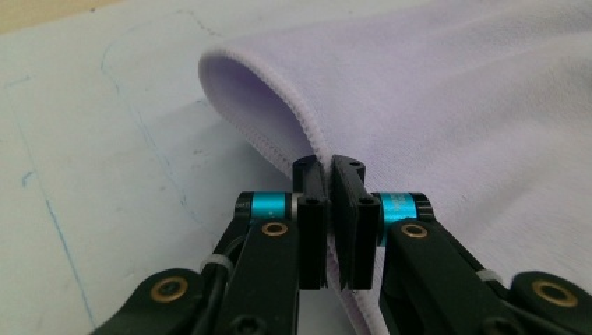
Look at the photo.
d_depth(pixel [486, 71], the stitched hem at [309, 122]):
3.5 inches.
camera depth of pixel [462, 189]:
6.4 inches.
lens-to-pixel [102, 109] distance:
6.8 inches.
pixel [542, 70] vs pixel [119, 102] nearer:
Pixel [119, 102].
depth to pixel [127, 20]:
8.3 inches.
